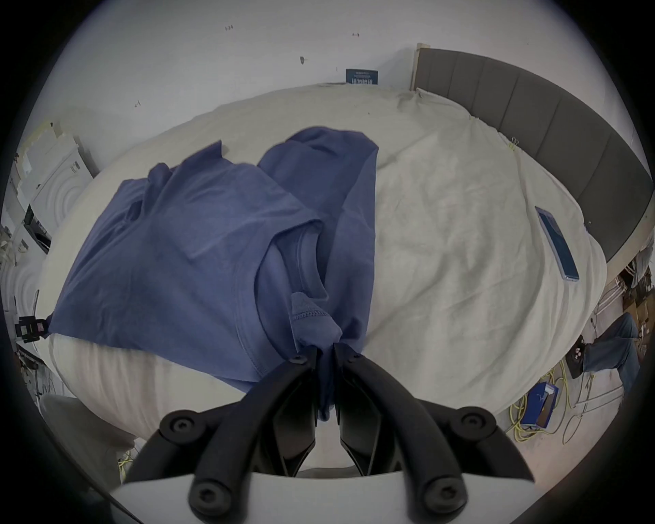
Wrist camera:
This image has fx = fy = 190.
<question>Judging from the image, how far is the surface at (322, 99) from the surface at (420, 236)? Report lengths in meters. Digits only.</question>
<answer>0.564</answer>
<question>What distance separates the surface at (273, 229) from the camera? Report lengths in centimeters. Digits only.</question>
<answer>16.9</answer>
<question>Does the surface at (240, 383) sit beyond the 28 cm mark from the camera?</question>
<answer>No.</answer>
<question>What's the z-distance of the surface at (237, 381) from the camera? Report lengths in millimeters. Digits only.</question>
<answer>115</answer>
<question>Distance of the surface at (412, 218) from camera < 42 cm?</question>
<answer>Yes.</answer>
